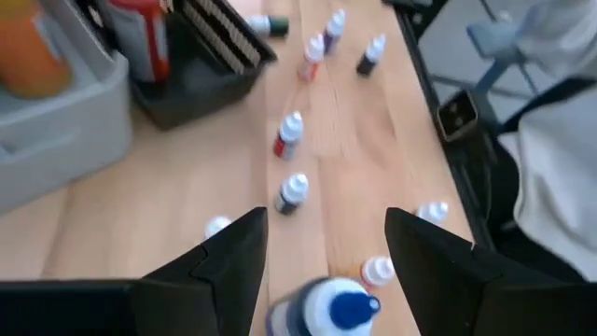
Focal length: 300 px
Input: Say whether I should move up or down, in my camera's view, to point at the blue cap at (332, 312).
Output: down
Input: Give me the depth of the blue cap at (332, 312). Measure in cm. No need to be exact. Digits only.
Output: 12
